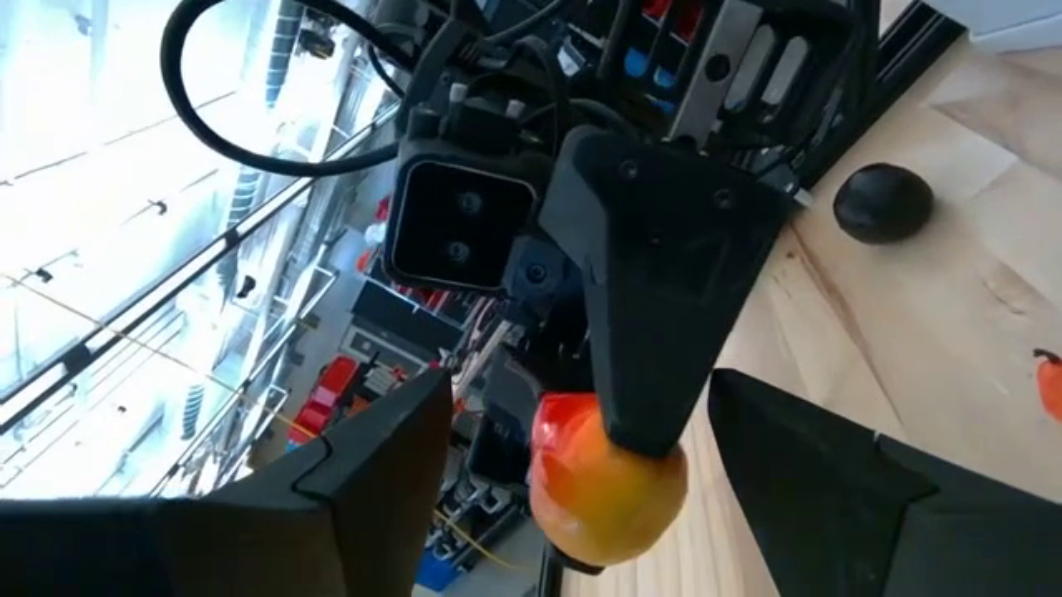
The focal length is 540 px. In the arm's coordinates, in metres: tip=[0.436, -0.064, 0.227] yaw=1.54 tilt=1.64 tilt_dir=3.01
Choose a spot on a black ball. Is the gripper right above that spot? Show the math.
Black ball: at (883, 204)
Spot straight below the gripper: (585, 397)
Error right in the picture: about 0.149 m
Error up in the picture: about 0.268 m
Picture right, in the arm's axes = (cos(yaw), sin(yaw)) = (cos(1.54), sin(1.54)) = (0.031, 1.000)
Picture up, in the arm's axes = (-sin(yaw), cos(yaw)) = (-1.000, 0.031)
Move = error right * picture right + error up * picture up = 0.149 * (0.031, 1.000) + 0.268 * (-1.000, 0.031) = (-0.263, 0.157) m
Goal = tip + move = (0.436, -0.064) + (-0.263, 0.157) = (0.173, 0.093) m
Distance to move = sqrt((-0.263)^2 + 0.157^2) = 0.306 m
Lined up (within 0.02 m)? 0.306 >= 0.02, so no
